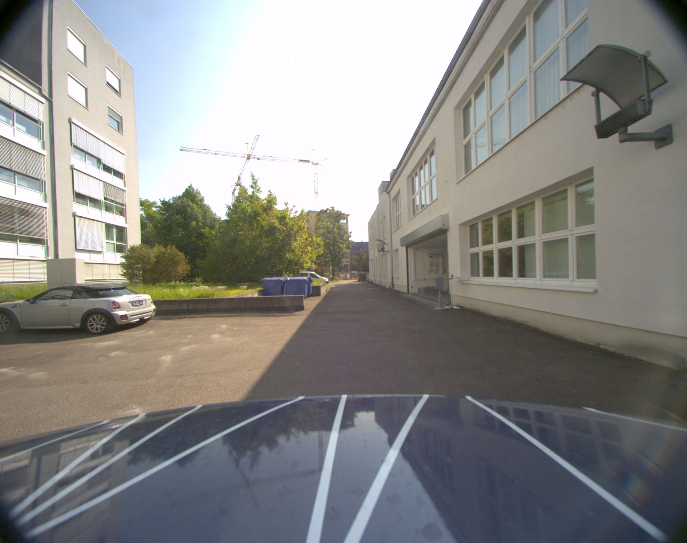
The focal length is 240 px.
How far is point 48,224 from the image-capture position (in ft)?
46.6

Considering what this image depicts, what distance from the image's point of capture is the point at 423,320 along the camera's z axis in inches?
296

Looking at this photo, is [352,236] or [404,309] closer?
[404,309]

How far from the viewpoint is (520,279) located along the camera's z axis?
636 centimetres

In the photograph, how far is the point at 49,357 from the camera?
5319 mm

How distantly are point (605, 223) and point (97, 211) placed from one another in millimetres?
26447

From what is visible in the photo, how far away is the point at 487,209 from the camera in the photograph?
7019 mm

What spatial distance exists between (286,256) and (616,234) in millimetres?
18053

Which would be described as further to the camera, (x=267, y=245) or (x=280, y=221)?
(x=267, y=245)

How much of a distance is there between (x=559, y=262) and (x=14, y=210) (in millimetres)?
23502

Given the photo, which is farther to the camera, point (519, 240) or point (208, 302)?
point (208, 302)

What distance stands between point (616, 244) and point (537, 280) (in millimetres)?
2079

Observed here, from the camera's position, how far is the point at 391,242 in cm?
2047

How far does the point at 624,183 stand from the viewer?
11.9ft

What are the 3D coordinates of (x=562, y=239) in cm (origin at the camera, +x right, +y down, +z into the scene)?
(455, -73, 503)

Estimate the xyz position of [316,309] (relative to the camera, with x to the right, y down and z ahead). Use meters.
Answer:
(-1.30, 1.61, 11.13)

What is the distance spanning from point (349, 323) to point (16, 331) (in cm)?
911

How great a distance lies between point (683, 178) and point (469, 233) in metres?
5.77

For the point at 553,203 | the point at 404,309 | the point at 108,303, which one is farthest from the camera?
the point at 404,309

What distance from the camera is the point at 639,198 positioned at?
3.45 m

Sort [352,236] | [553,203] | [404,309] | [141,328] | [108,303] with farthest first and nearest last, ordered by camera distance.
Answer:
1. [352,236]
2. [404,309]
3. [141,328]
4. [108,303]
5. [553,203]

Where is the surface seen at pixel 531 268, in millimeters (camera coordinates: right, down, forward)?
(4888, -153, 6319)

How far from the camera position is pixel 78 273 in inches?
374
